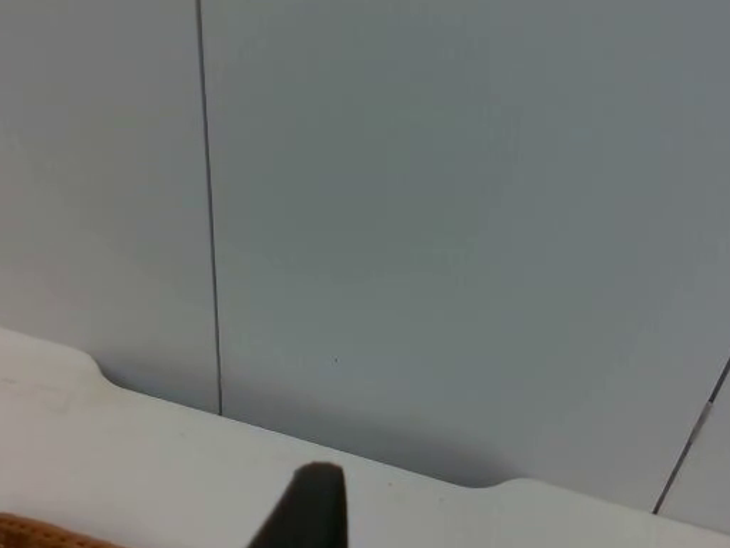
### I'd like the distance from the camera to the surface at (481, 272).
approx. 25.3 in

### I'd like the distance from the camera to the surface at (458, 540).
approx. 28.1 in

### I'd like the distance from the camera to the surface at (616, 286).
approx. 24.1 in

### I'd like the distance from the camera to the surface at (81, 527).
approx. 27.4 in

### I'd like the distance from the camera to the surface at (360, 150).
approx. 24.0 in

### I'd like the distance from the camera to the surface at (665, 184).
approx. 21.8 in

